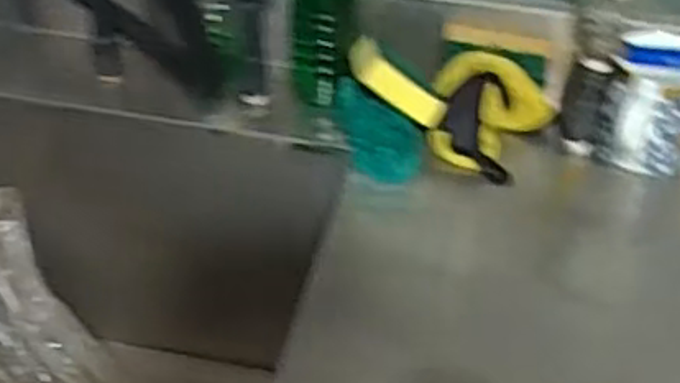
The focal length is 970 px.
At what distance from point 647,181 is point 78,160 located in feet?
2.112

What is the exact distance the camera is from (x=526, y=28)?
0.935m

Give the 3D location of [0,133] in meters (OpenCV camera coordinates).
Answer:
(-0.375, -0.063, 1.075)

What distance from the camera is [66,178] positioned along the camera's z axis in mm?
1149

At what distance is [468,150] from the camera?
877mm

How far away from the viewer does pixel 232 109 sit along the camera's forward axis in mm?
974

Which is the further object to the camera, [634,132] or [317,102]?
[317,102]

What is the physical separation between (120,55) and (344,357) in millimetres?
431

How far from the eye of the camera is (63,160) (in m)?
1.142

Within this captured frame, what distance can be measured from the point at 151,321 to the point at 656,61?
0.682 metres

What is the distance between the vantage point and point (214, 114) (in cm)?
98.5

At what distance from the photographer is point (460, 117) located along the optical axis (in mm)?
877

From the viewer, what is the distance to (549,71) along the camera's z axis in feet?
3.101

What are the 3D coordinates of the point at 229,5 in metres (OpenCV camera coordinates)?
(-0.105, -0.176, 0.926)

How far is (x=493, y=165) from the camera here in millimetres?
886

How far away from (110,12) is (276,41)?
0.162 meters

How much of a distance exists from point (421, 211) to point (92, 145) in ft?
1.460

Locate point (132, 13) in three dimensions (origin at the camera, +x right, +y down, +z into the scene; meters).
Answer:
(-0.198, -0.169, 0.932)

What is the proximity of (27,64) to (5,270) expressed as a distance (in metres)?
0.225
